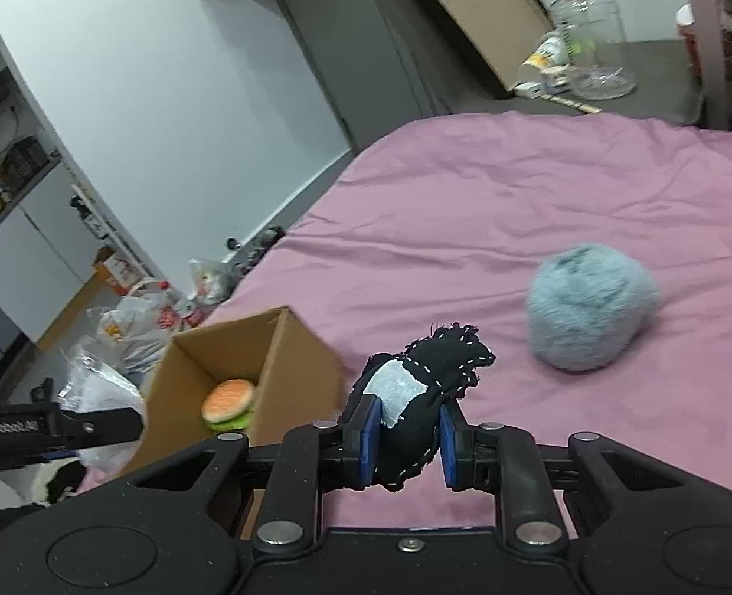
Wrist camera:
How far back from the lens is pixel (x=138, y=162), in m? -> 1.246
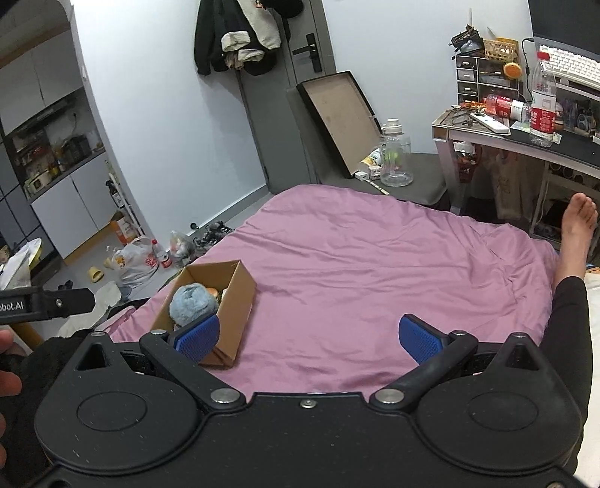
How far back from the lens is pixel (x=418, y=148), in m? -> 1.142
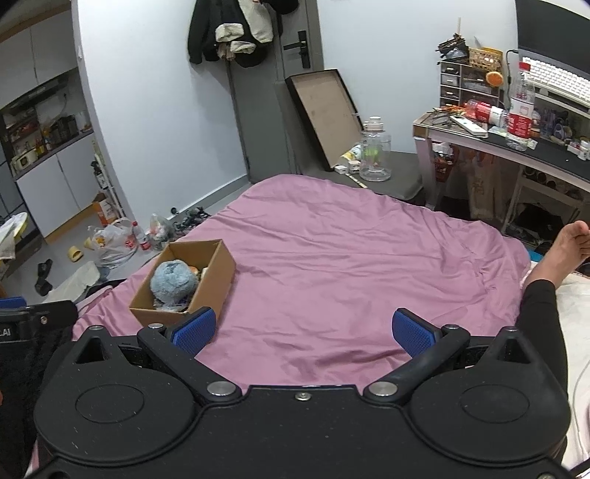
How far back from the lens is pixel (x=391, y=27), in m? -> 0.845
